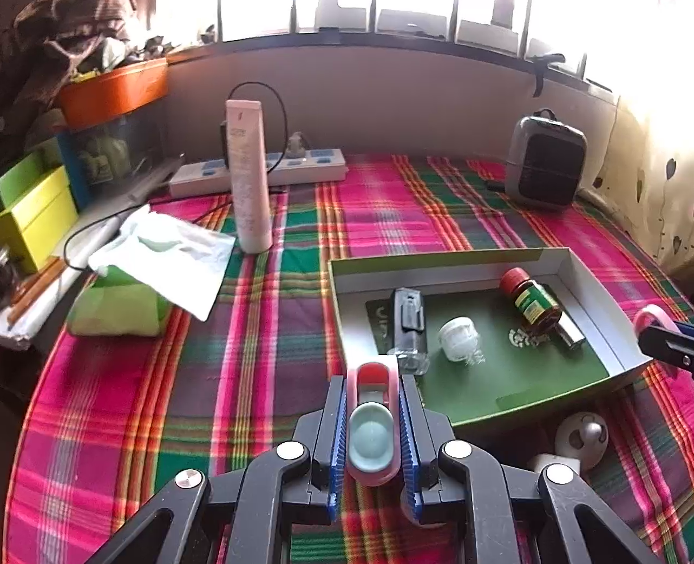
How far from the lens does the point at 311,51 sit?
47.9 centimetres

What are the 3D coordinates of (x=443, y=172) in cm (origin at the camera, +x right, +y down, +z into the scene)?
(15.5, -18.0, 50.8)

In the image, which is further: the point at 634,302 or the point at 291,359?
the point at 634,302

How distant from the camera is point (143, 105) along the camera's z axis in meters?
0.435

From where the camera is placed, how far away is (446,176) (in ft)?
1.613

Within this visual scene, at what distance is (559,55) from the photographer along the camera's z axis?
1.347ft

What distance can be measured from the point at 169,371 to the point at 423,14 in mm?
651

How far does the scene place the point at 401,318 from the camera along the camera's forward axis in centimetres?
22.5

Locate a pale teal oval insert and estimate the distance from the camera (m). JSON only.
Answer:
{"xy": [371, 440], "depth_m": 0.096}

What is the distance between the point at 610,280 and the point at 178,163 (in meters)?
0.716

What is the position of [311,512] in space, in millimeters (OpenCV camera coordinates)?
(-9, 51, 61)

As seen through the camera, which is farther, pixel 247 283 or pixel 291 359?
pixel 247 283

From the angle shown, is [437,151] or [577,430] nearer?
[577,430]

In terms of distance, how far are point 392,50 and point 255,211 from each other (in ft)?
1.350

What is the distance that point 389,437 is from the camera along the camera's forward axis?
9.6 centimetres

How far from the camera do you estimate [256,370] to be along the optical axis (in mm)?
219

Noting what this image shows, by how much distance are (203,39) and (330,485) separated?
70.9cm

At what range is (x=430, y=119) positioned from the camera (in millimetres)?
542
